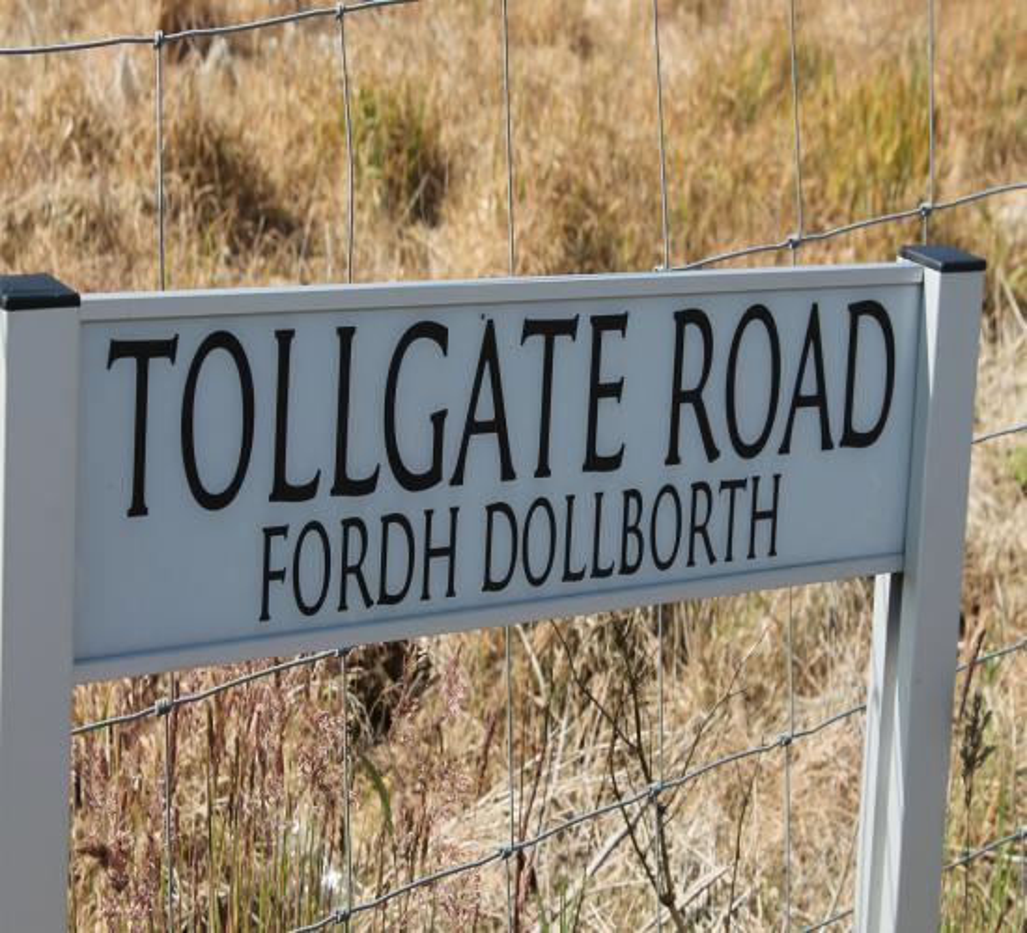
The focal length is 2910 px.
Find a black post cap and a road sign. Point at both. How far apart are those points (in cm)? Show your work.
Black post cap: at (943, 258), depth ≈ 209.9 cm
Road sign: at (478, 450), depth ≈ 191.6 cm
Difference in the image plane ≈ 36.2 cm
Depth difference = 209.9 − 191.6 = 18.3 cm
Total distance = √(difference in the image plane² + depth difference²) = √(36.2² + 18.3²) = 40.6 cm
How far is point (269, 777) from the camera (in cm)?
229.5
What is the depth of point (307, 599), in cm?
186.1
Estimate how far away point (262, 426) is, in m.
1.829
